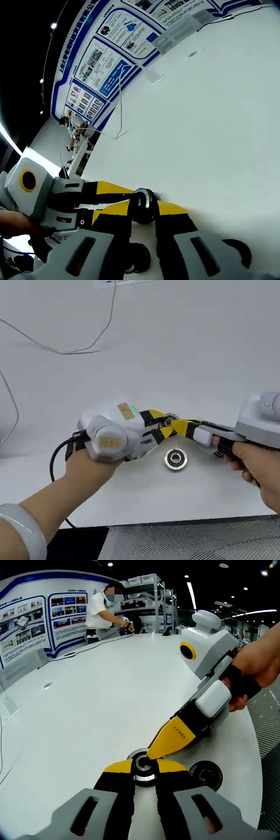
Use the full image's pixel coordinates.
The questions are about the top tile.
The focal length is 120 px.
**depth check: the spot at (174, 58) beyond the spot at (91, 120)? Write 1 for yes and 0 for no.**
0

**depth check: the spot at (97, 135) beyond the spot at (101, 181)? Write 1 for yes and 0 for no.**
1

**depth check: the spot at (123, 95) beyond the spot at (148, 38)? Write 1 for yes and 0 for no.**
0

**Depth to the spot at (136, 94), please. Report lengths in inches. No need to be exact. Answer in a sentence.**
It's about 23 in away.

